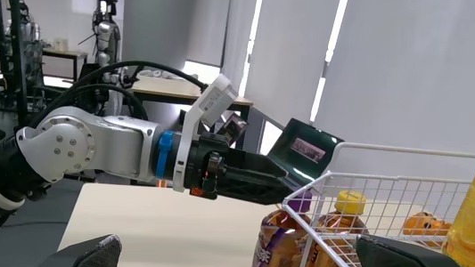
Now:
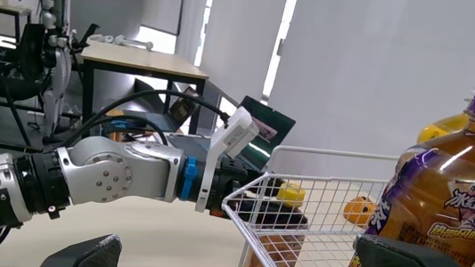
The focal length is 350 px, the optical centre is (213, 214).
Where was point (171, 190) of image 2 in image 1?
moved
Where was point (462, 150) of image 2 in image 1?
out of view
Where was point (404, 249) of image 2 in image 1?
on the gripper
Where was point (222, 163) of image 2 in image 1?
moved
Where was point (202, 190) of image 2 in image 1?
moved
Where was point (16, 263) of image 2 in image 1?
out of view
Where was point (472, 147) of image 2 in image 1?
out of view
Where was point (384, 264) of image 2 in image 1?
on the gripper
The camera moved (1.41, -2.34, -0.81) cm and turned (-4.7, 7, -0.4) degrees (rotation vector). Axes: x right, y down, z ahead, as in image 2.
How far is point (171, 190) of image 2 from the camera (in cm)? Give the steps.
Same point in image 1: it moved, so can't triangulate
Depth by eye ≈ 38.9 cm
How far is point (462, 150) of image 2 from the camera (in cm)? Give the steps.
Same point in image 1: out of view, so can't triangulate
Depth by eye ≈ 15.2 cm
